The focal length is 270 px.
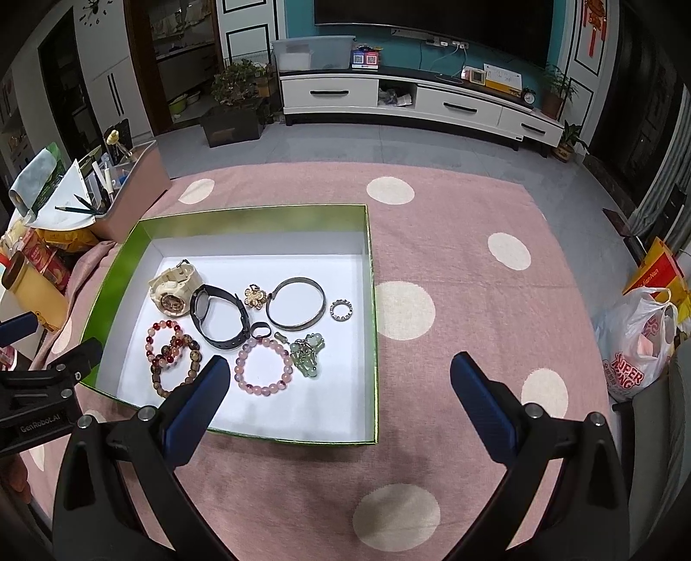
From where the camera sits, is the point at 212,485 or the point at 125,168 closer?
the point at 212,485

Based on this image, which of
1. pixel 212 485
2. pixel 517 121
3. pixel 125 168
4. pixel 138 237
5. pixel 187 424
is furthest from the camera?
pixel 517 121

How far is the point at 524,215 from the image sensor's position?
360 millimetres

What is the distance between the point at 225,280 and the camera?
284mm

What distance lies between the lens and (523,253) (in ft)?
1.02

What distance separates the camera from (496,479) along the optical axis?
0.16 metres

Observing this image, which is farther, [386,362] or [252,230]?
[252,230]

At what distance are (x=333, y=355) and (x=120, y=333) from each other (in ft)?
0.80

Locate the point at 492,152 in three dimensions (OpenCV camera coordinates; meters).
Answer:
(1.008, -0.861, 1.428)

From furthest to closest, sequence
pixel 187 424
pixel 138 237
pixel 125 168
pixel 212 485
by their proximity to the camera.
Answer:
pixel 125 168 → pixel 138 237 → pixel 212 485 → pixel 187 424

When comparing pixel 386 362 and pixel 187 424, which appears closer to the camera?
pixel 187 424

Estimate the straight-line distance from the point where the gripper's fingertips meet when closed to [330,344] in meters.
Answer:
0.12

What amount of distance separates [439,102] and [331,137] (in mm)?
735

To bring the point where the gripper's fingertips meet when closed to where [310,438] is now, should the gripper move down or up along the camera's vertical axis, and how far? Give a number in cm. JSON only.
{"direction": "down", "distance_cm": 9.4}

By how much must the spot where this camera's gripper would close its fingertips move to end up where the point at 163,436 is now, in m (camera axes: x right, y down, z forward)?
(-0.053, 0.009, -0.075)

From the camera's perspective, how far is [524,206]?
1.224 feet

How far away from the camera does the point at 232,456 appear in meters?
0.18

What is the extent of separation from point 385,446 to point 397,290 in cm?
15.7

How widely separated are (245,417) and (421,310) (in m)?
0.20

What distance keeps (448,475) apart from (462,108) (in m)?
1.84

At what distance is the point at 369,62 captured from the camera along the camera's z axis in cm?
122.6

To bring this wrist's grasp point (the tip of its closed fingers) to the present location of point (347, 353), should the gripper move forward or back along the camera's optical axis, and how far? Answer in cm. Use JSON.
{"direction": "forward", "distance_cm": 10.7}

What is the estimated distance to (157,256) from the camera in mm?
293

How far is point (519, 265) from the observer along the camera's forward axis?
0.30 m

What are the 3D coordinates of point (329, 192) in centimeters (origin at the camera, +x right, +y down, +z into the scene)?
(-1.9, -13.0, 37.9)

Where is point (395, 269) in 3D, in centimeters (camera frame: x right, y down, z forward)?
(6.0, -1.2, 29.4)

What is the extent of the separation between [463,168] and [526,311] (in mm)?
1297
